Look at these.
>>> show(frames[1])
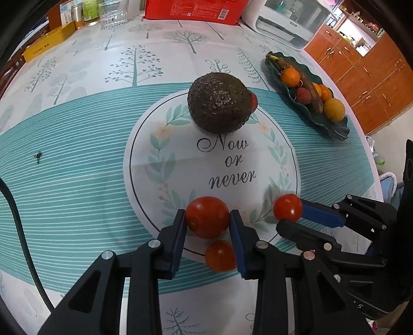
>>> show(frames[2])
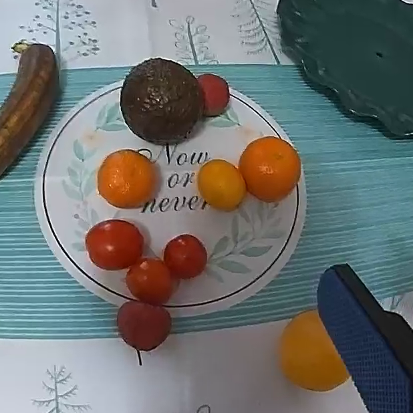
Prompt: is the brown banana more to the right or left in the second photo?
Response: left

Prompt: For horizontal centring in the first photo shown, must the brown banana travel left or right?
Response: left

